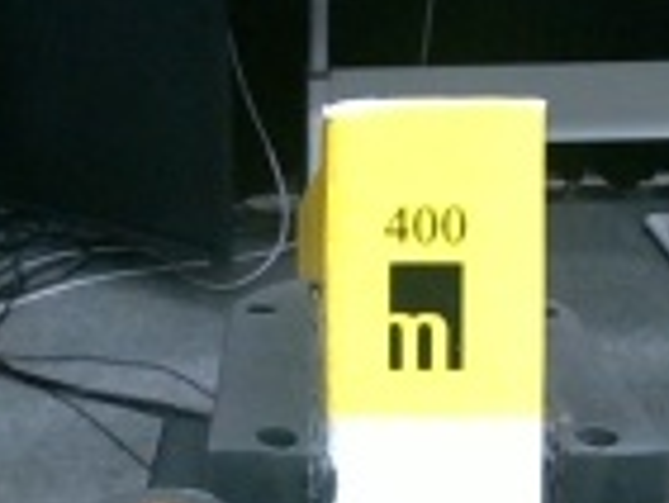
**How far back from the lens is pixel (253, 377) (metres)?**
0.091 metres

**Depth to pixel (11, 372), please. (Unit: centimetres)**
168.3 centimetres

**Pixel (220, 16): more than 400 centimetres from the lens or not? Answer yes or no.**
No

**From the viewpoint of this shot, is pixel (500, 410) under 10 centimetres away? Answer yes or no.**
Yes

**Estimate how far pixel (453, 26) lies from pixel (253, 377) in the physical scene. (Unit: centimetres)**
190.3 centimetres

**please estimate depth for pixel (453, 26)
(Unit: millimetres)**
1933 millimetres

